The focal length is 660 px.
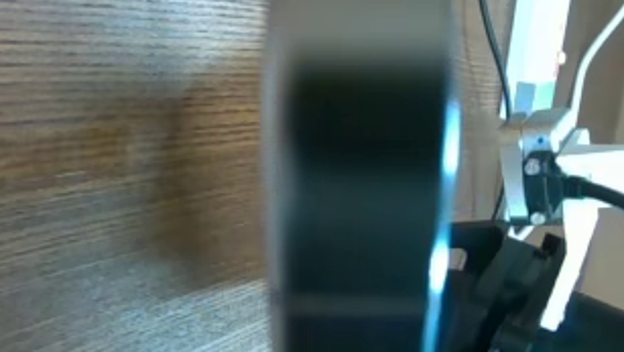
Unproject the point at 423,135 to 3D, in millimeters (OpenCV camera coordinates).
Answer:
(8, -3, 46)

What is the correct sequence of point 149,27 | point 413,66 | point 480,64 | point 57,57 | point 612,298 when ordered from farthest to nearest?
point 612,298, point 480,64, point 149,27, point 57,57, point 413,66

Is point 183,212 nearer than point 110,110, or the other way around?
point 110,110

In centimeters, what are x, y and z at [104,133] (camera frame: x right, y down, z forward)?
(-6.3, -1.3, 20.5)

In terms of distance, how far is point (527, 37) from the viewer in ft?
1.463

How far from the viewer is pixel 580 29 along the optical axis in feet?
1.920

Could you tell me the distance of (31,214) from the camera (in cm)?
19.0

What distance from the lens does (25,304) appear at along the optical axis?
195mm

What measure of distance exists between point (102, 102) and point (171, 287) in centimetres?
7.6

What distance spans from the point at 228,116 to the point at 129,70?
4.9 centimetres

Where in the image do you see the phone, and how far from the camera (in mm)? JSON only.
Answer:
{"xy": [362, 214], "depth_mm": 47}

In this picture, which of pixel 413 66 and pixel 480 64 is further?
pixel 480 64

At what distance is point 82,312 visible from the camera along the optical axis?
0.697 feet

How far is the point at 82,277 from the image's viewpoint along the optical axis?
209 mm

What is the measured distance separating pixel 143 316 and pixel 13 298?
0.052 m

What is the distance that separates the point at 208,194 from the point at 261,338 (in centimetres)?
8.2

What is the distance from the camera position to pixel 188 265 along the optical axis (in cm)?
24.6

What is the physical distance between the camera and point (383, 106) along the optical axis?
0.046 m
